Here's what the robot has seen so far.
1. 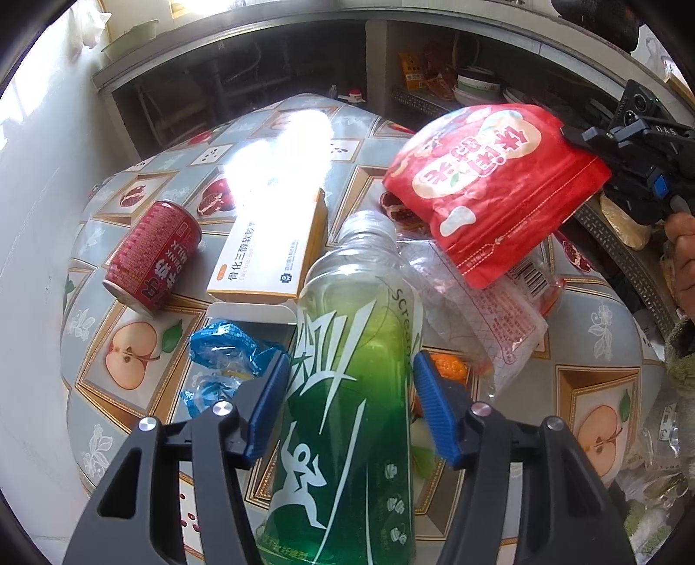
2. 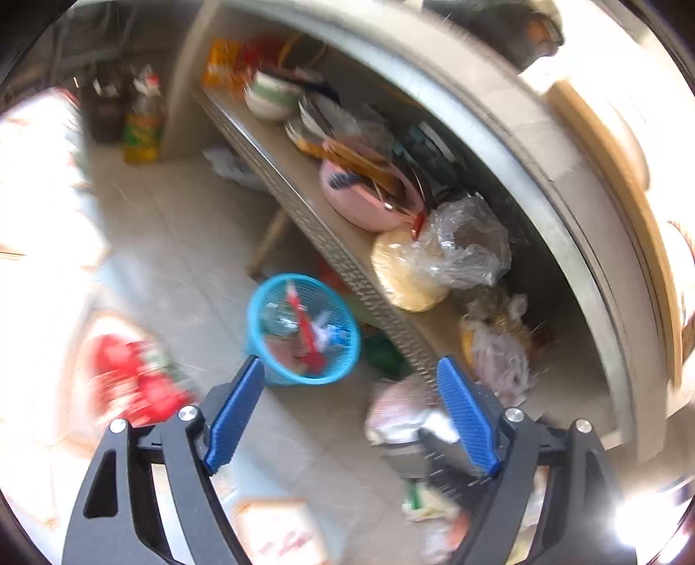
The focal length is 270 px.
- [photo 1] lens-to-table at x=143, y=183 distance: 32.1 cm
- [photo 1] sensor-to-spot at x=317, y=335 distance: 10.5 cm
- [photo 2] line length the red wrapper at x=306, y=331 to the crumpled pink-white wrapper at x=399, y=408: 36.6 cm
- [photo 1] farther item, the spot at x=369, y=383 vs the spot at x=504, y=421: The spot at x=369, y=383
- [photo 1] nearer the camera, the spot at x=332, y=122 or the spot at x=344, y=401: The spot at x=344, y=401
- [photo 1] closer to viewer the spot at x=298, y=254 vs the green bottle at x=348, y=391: The green bottle at x=348, y=391
